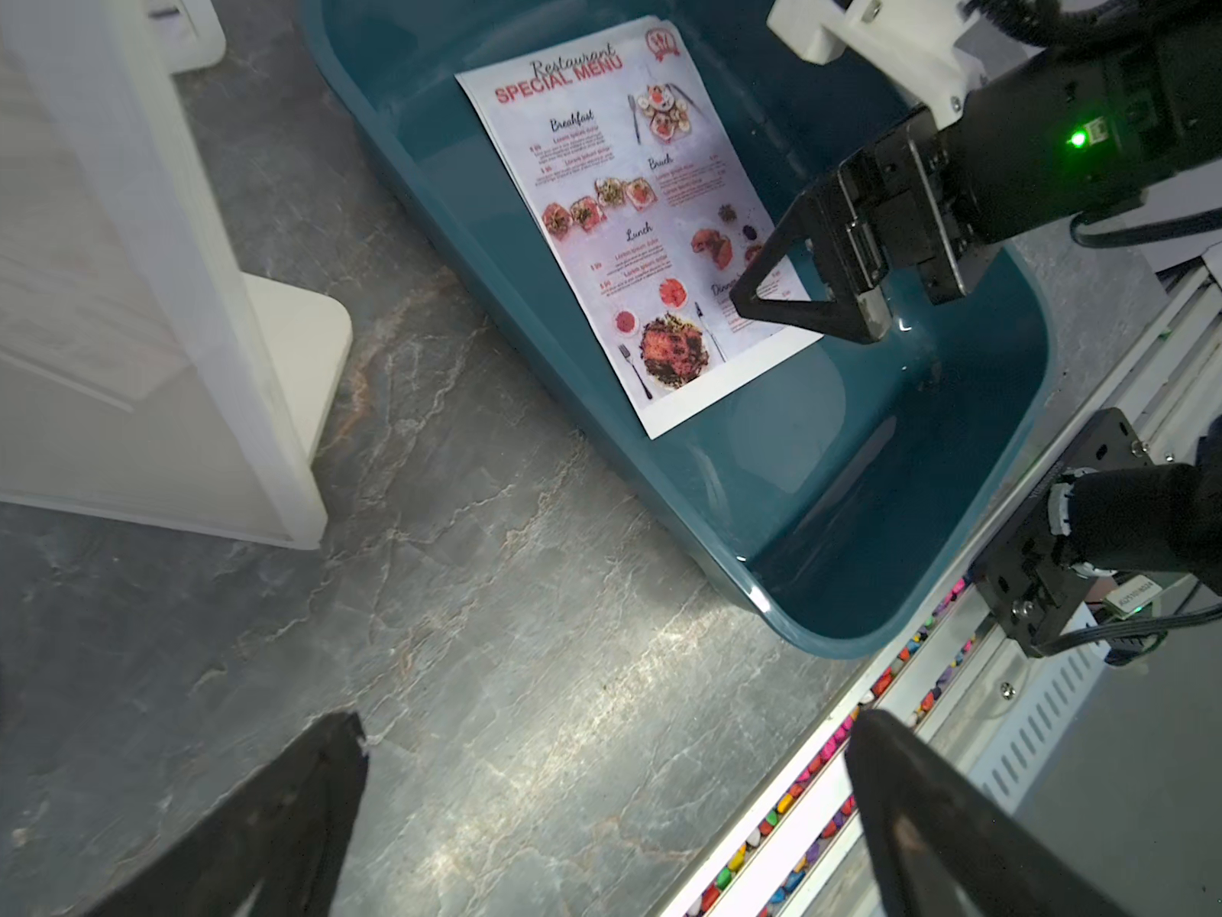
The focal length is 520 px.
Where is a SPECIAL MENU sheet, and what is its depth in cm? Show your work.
Pixel: (606, 131)
Endpoints: (562, 44), (744, 384)
Apparent span = √((744 − 562)² + (384 − 44)²) = 386 px
Actual span ≈ 21.2 cm
Distance = focal length × actual span ÷ apparent span = 520 × 21.2 ÷ 386 = 28.6 cm
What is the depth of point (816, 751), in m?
0.284
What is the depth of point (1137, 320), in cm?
42.7
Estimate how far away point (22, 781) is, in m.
0.188
